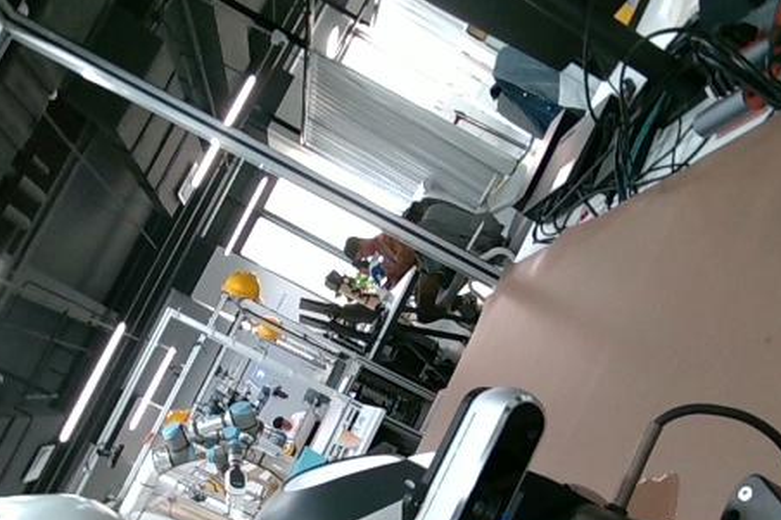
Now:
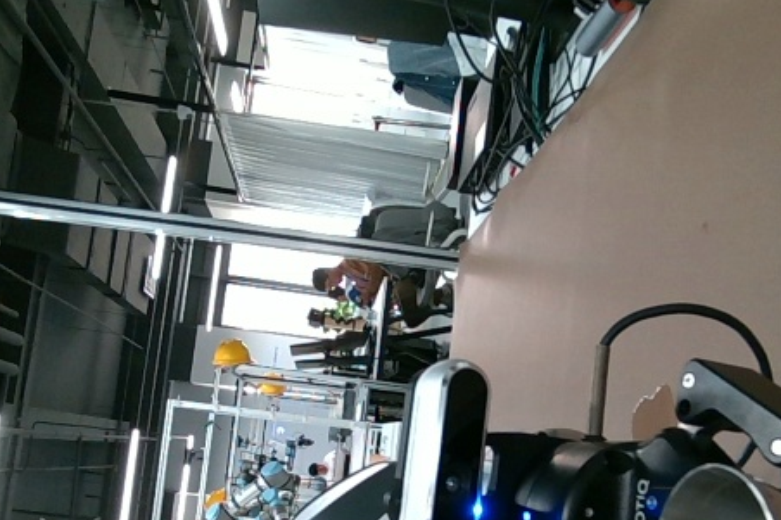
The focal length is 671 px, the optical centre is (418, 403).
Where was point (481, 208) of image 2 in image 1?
[540, 238]
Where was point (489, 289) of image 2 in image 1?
[522, 317]
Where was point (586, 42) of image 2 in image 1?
[705, 122]
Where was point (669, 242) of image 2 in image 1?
[725, 342]
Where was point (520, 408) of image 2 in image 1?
hidden
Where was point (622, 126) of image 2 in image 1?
[714, 215]
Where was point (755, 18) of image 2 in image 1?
out of view
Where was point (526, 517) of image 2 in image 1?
out of view
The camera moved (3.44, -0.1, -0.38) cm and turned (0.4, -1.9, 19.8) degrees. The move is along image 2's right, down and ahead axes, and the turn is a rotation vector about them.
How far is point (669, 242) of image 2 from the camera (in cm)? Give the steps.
Same point in image 1: (725, 342)
Lens distortion: small
With the camera's turn undone = (725, 342) rotated by (-0.4, 1.9, -19.8) degrees = (713, 240)
Shift in x = 713 - 669 = 44 px
Pixels from centre = 713 - 418 = 295 px
Depth = (focal length · move right - pixels from centre · move ahead) / shift = (671 · 3.44 - 295 · (-0.38)) / 44 = (2308.24 - (-112.1)) / 44 = 2420.34 / 44 = 55.0 cm
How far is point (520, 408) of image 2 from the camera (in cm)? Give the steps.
Same point in image 1: hidden, so can't triangulate
Depth ≈ 92.0 cm
